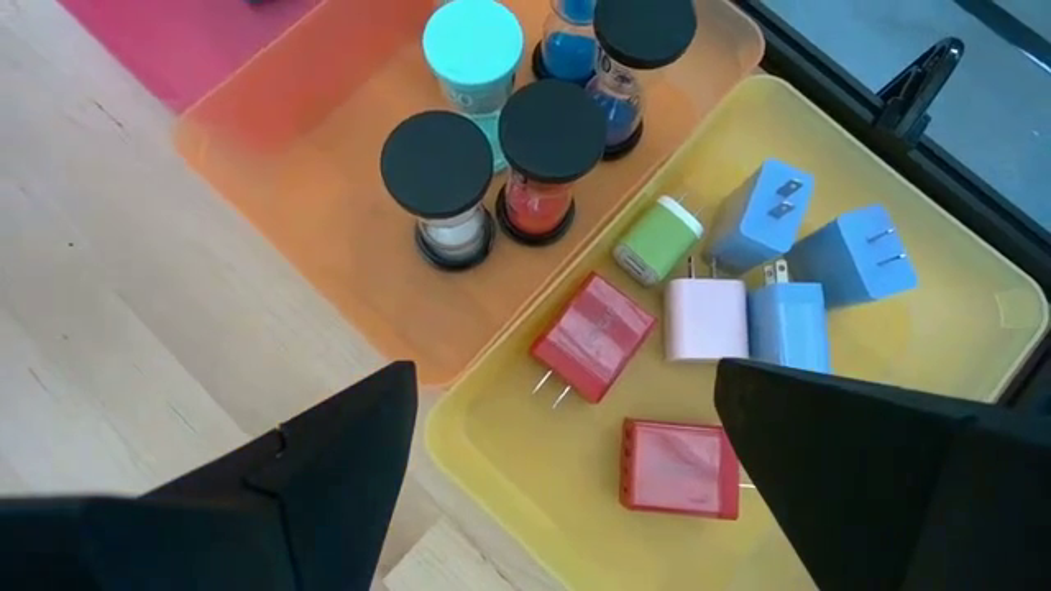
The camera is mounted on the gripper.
Tell me the width of the small sand timer at pixel (436, 156) in the real world. Use metres.
Answer:
0.040
Identify whichever of the orange tray at pixel (283, 133) and the red block at pixel (680, 468) lies farther from the camera.
Answer:
orange tray
Depth to the small sand timer at pixel (436, 156), please. Use metres.
Answer:
0.220
